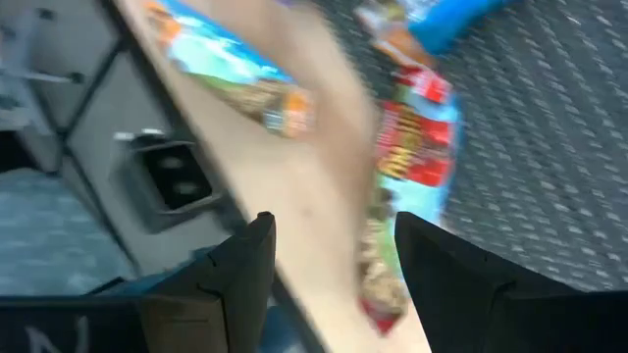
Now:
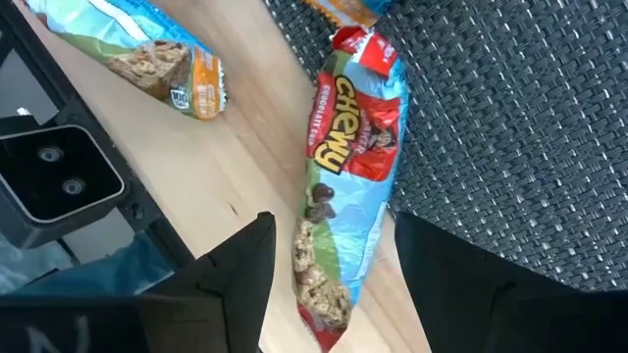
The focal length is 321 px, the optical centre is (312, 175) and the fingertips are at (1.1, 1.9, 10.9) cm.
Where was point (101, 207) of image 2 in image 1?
[199, 206]
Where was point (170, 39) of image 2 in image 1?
[270, 77]
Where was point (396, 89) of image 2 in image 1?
[449, 113]
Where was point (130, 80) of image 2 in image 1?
[236, 107]
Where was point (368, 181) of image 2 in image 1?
[427, 186]
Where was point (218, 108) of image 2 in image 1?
[302, 129]
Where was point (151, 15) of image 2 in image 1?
[258, 59]
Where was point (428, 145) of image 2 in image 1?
[476, 160]
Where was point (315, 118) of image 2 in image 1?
[382, 136]
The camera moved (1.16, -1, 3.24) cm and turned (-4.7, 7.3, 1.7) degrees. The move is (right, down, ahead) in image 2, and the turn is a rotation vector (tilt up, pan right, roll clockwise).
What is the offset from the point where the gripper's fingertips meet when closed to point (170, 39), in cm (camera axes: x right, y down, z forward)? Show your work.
Match in image 1: (270, 77)
Lens distortion: small
With the camera's turn undone = (270, 77) rotated by (4.7, -7.3, -1.7) degrees = (222, 46)
Shift in x = 222 - 170 = 52 px
Pixels from centre = 222 - 312 = -90 px
Depth = (focal length · move right - pixels from centre · move ahead) / shift = (321 · 1.16 - (-90) · 3.24) / 52 = (372.36 - (-291.6)) / 52 = 663.96 / 52 = 12.8 cm
Right of the camera = (x - centre x) · depth / focal length = (170 - 312) · 12.8 / 321 = -5.7 cm
Down from the camera = (y - centre y) · depth / focal length = (39 - 175) · 12.8 / 321 = -5.4 cm
Offset = (right, down, depth) - fingertips = (-5.7, -5.4, 12.8) - (1.1, 1.9, 10.9) = (-6.8, -7.3, 1.9) cm
Between the fingers? no
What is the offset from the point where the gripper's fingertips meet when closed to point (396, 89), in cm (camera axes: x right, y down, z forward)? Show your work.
Match in image 1: (449, 113)
Lens distortion: small
With the camera's turn undone = (449, 113) rotated by (4.7, -7.3, -1.7) degrees = (403, 85)
Shift in x = 403 - 396 = 7 px, too small to triangulate
Depth by eye ≈ 9.8 cm
Right of the camera = (x - centre x) · depth / focal length = (396 - 312) · 9.8 / 321 = 2.6 cm
Down from the camera = (y - centre y) · depth / focal length = (89 - 175) · 9.8 / 321 = -2.6 cm
Offset = (right, down, depth) - fingertips = (2.6, -2.6, 9.8) - (1.1, 1.9, 10.9) = (1.5, -4.5, -1.1) cm
Between the fingers? no
